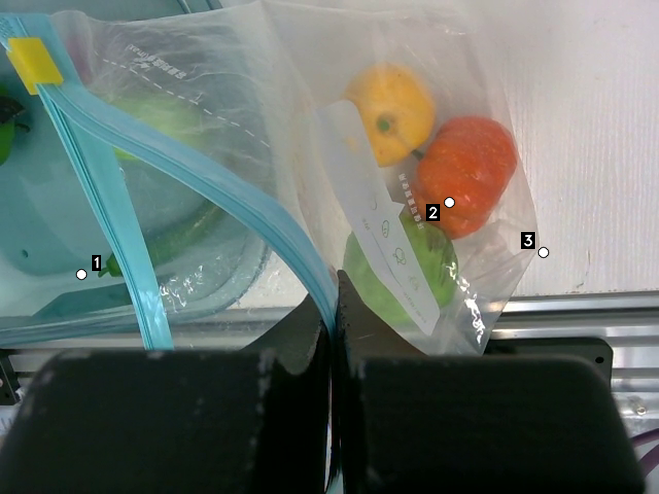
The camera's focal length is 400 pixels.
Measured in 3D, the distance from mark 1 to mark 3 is 44.0 centimetres.
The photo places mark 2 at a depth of 28.1 centimetres.
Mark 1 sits 40.9 centimetres from the camera.
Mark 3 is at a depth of 32.9 centimetres.
